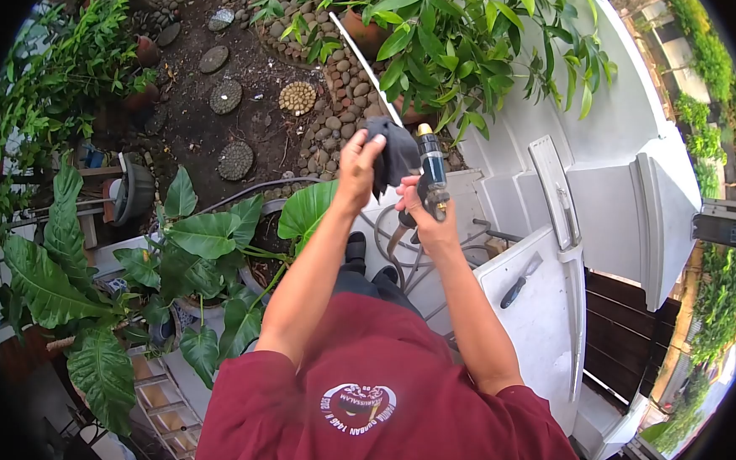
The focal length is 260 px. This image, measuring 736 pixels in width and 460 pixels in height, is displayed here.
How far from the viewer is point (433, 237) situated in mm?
339

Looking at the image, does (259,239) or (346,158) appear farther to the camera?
(259,239)

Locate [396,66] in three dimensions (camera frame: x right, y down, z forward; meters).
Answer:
(0.071, -0.396, 0.535)

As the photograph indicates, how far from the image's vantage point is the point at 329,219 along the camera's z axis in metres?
0.372

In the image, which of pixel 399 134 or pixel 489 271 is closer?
pixel 399 134

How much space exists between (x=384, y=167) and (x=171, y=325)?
1290 mm

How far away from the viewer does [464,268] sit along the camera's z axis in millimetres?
342

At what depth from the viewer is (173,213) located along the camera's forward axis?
2.664ft

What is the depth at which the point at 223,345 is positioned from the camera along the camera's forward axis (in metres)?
0.679

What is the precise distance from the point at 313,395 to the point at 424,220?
25.2 cm

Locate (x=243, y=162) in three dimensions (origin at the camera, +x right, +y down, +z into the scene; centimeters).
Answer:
(-78.1, -41.7, 144.9)

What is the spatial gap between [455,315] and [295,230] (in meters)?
0.435

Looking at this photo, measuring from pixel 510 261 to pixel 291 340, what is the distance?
58.8 centimetres

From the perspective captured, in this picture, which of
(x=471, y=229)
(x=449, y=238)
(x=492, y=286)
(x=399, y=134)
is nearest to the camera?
(x=449, y=238)

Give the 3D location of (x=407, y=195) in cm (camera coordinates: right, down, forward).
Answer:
(5.2, -4.5, 33.7)

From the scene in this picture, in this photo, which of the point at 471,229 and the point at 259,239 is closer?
the point at 259,239

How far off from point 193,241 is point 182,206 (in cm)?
33.3

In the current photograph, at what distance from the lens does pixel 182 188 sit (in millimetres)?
873

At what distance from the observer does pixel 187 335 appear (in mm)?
763

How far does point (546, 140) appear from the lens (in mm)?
584

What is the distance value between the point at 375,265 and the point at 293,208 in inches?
29.60

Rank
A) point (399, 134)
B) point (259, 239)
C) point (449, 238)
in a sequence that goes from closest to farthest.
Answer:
point (449, 238), point (399, 134), point (259, 239)

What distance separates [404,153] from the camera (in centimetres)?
39.5
